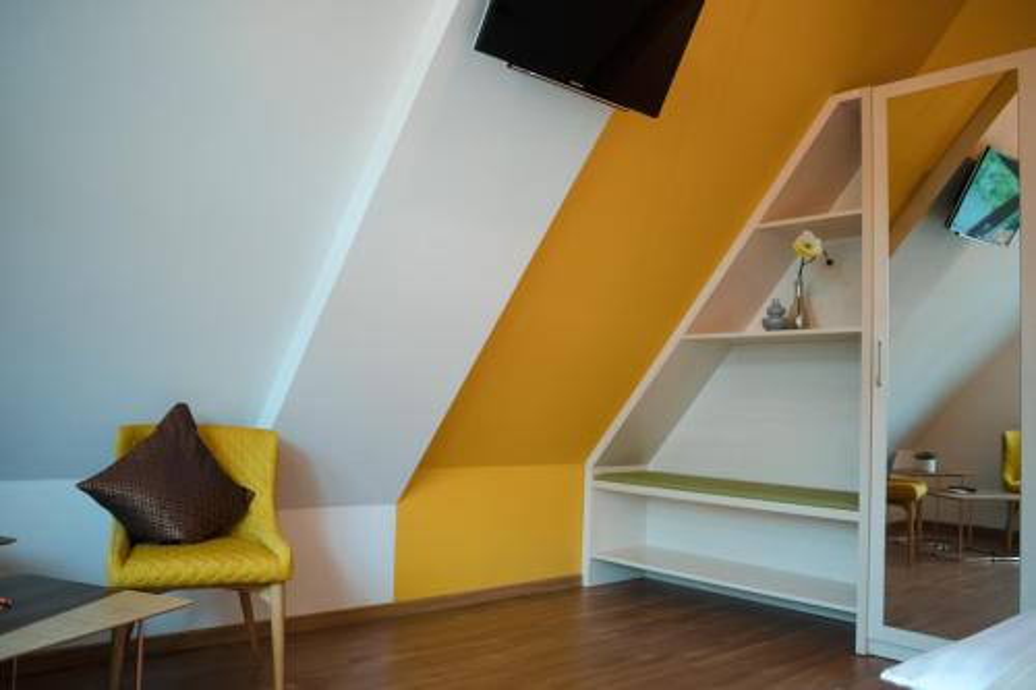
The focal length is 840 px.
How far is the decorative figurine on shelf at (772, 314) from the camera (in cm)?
414.8
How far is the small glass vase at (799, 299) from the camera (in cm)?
417.0
